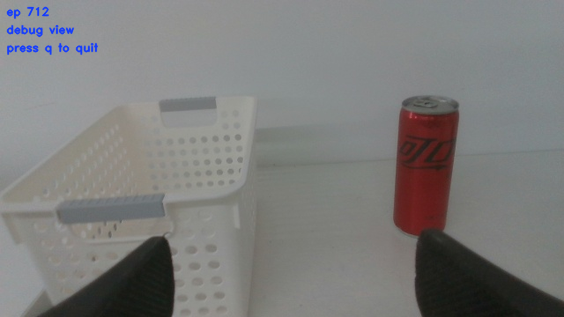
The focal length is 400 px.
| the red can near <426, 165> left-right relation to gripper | right |
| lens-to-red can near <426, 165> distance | 15 inches |
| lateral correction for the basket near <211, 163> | 4 inches to the left |
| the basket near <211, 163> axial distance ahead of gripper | 16 inches |
